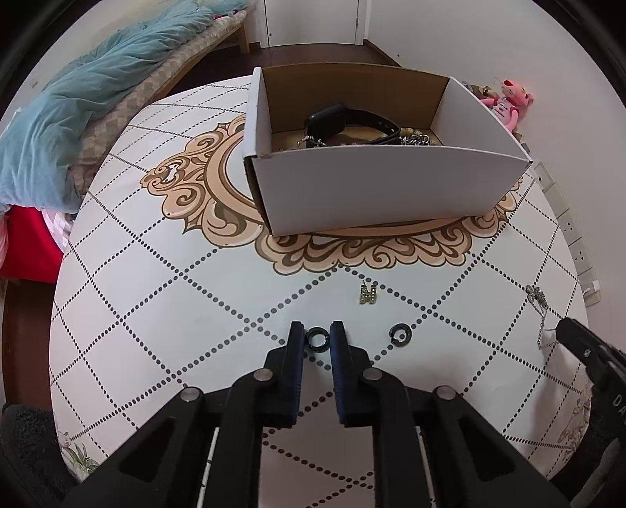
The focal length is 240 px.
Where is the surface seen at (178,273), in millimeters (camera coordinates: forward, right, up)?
(146, -94, -5)

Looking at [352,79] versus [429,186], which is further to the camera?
[352,79]

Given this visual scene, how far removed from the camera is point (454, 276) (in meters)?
0.145

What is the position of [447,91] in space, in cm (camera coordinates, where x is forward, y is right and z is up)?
(15.6, 12.6, 16.6)

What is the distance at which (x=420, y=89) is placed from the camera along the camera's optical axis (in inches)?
6.40

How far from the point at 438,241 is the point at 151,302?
8.15 inches

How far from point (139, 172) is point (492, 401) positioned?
368mm

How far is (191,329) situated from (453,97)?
28.5 cm

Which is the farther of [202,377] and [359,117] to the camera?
[359,117]

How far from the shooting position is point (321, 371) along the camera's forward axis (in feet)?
0.405

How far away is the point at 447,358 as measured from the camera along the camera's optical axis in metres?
0.124

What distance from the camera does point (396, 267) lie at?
14.8cm

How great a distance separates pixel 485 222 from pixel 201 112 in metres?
0.330

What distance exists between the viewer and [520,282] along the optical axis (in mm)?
143

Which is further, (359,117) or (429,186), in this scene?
(359,117)

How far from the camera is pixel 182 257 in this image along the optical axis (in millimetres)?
151

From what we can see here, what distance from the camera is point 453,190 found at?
0.129 m
